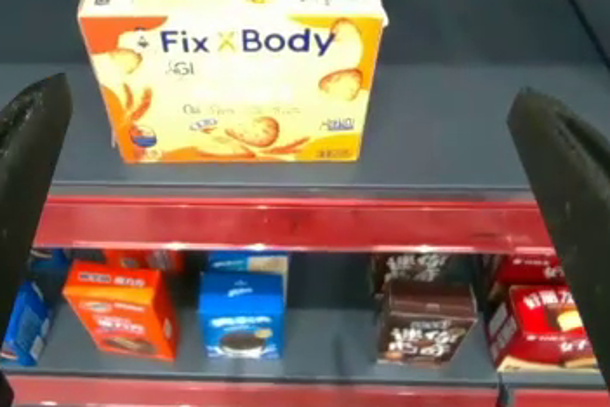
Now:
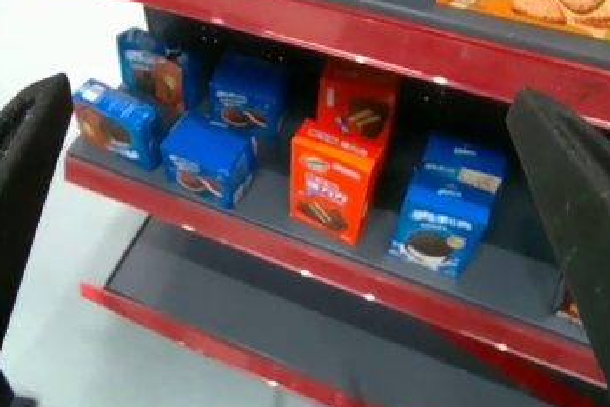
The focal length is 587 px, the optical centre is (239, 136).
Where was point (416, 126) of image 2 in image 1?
hidden
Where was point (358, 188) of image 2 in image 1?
[149, 318]
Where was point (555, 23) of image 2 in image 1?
[246, 157]
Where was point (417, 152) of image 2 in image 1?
hidden
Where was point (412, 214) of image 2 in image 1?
[212, 323]
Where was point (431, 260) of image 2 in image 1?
[250, 351]
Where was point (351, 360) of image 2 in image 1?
out of view
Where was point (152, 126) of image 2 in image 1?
out of view
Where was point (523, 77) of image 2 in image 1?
[231, 223]
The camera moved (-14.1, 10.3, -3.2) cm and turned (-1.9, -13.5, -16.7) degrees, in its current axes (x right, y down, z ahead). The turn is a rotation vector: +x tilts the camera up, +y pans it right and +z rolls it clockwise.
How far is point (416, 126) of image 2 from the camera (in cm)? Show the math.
Same point in image 1: hidden, so can't triangulate
Depth ≈ 91.6 cm
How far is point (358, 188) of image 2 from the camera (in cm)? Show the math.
Same point in image 1: (149, 318)
Lens distortion: small
Without the rotation = (149, 318) rotated by (1.9, 13.5, 16.7) degrees = (242, 281)
Disparity in x = 242 - 358 = -116 px
Pixels from centre = 242 - 239 = 3 px
Depth = (focal length × move right - pixels from centre × move ahead) / disparity = (587 × (-14.1) - 3 × (-3.2)) / (-116) = (-8276.7 - (-9.6)) / (-116) = -8267.1 / (-116) = 71.3 cm
